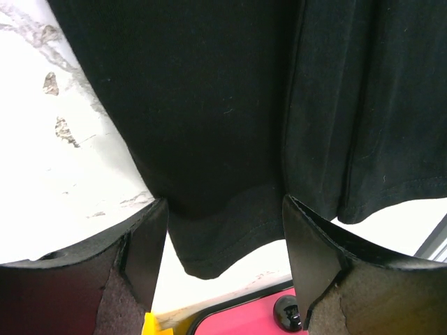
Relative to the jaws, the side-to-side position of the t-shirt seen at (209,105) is 0.6 centimetres left.
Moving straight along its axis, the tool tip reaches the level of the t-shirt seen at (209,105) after 1.8 centimetres.
